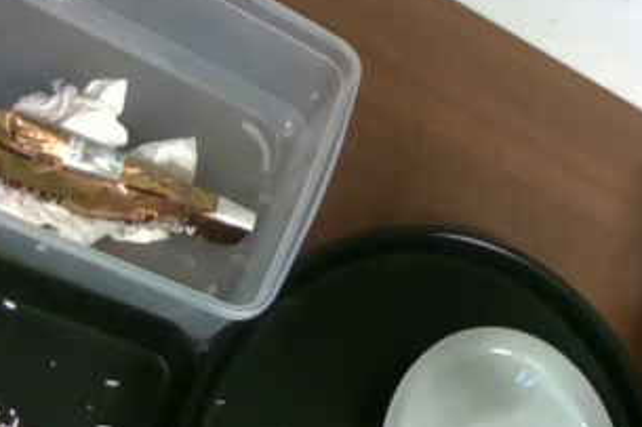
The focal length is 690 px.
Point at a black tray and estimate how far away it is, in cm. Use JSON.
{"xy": [45, 348], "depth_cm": 37.4}
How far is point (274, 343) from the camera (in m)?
0.434
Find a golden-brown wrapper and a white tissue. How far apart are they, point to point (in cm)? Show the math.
Golden-brown wrapper: pixel (78, 173), depth ≈ 37.1 cm
White tissue: pixel (83, 112), depth ≈ 38.1 cm
Offset in the image plane ≈ 3.5 cm
Depth offset = 38.1 - 37.1 = 1.0 cm
Distance = √(offset in the image plane² + depth offset²) = √(3.5² + 1.0²) = 3.6 cm
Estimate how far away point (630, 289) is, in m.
0.588
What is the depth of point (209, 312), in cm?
33.6
